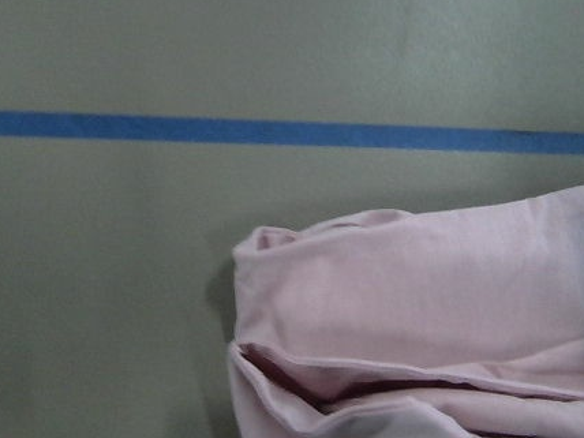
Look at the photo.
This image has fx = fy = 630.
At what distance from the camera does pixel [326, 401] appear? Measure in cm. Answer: 22.3cm
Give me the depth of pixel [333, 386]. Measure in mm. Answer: 223mm
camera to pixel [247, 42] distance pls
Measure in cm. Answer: 25.4cm
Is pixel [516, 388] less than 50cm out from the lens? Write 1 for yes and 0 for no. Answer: 1
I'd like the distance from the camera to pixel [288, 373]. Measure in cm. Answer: 22.1cm
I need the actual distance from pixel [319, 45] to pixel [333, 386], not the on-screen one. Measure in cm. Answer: 13.4cm
